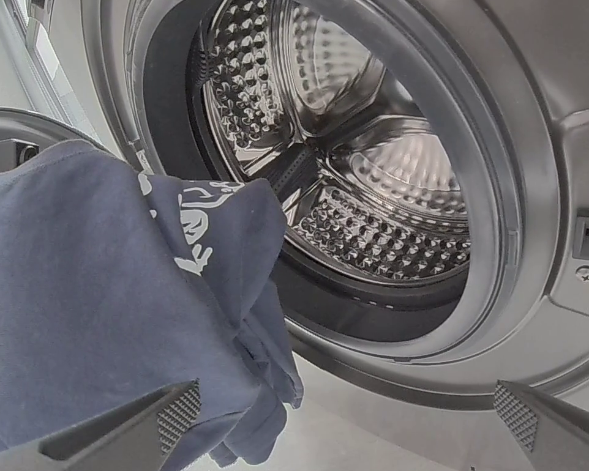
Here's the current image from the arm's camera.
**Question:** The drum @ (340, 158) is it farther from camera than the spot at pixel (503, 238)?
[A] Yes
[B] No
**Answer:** [A] Yes

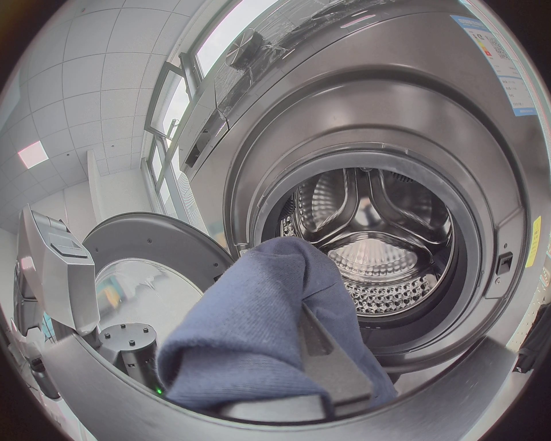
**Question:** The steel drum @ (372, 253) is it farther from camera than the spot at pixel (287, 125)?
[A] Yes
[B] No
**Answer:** [A] Yes

